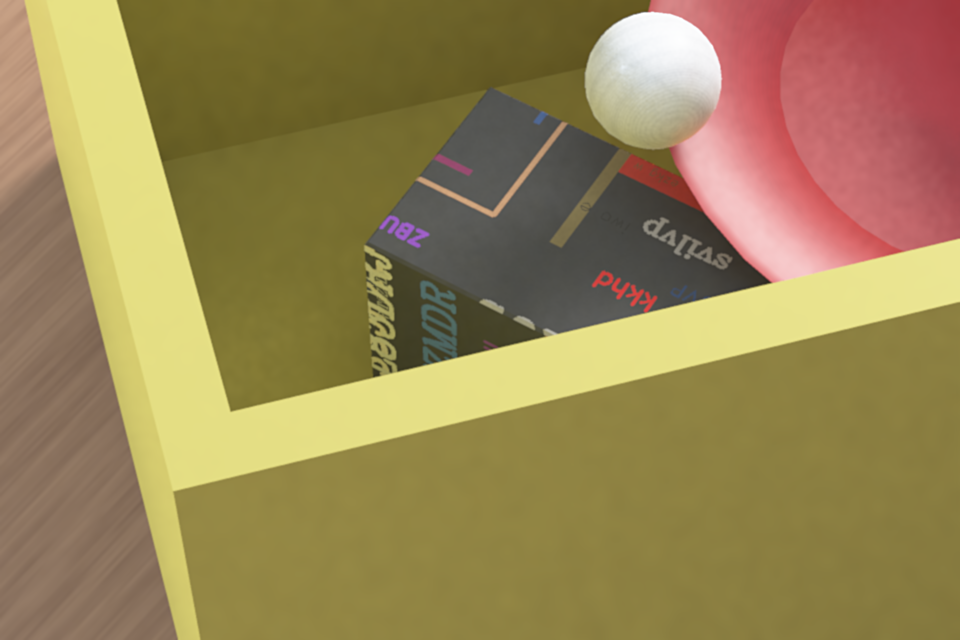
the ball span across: 1.3 inches
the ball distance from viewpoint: 25.7 inches
